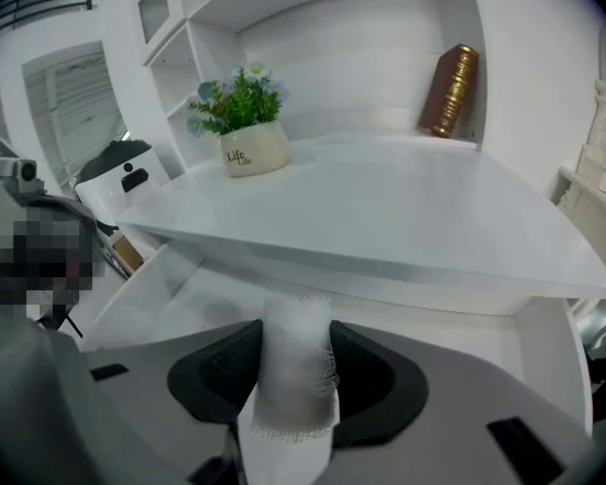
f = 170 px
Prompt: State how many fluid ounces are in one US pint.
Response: 16 US fluid ounces

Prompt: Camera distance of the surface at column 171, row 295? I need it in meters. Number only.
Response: 0.244

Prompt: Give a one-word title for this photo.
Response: Gripper

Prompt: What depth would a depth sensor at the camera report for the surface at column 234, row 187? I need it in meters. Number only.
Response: 0.233

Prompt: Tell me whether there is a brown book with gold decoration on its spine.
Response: Yes, a brown book with a gold-decorated spine leans at the back.

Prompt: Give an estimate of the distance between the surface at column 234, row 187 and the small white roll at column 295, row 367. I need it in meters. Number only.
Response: 0.238

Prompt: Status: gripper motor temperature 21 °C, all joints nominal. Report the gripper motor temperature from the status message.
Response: 21 °C

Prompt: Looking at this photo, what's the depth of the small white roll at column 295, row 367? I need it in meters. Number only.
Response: 0.076

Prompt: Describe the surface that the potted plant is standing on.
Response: It stands on a smooth white desktop or shelf.

